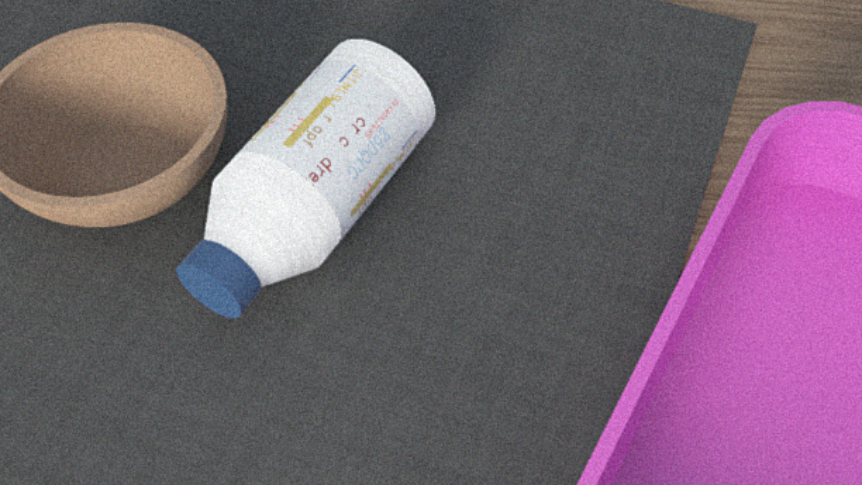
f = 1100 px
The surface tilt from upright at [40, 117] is 34°.
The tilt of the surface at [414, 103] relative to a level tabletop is 62°.
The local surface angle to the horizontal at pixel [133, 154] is 0°.
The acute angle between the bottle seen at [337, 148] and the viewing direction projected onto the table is 34°.
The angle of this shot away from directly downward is 36°.
